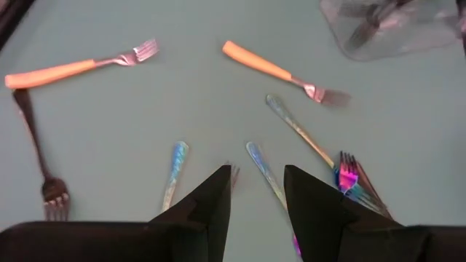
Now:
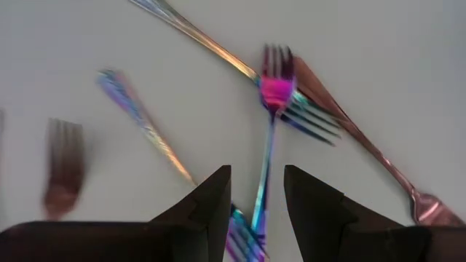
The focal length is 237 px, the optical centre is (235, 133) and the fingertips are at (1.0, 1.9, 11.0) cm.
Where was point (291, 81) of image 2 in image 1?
[355, 175]
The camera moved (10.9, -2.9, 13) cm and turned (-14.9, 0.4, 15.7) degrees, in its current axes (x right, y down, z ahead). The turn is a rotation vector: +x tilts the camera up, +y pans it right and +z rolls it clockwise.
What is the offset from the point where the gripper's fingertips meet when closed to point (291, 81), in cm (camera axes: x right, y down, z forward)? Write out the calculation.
Match in image 1: (355, 175)
Lens distortion: small
Corrected for the turn = (355, 175) rotated by (14.9, -0.4, -15.7) degrees = (352, 80)
Parallax in x = 352 - 291 = 61 px
Pixels from centre = 352 - 235 = 117 px
Depth = (focal length * move right - pixels from centre * move ahead) / parallax = (237 * 10.9 - 117 * 13) / 61 = (2583.3 - 1521) / 61 = 1062.3 / 61 = 17.4 cm
Right of the camera = (x - centre x) * depth / focal length = (291 - 235) * 17.4 / 237 = 4.1 cm
Down from the camera = (y - centre y) * depth / focal length = (81 - 133) * 17.4 / 237 = -3.8 cm
From the fingertips = (right, down, depth) - fingertips = (4.1, -3.8, 17.4) - (1.0, 1.9, 11.0) = (3.1, -5.7, 6.4) cm
Between the fingers? no
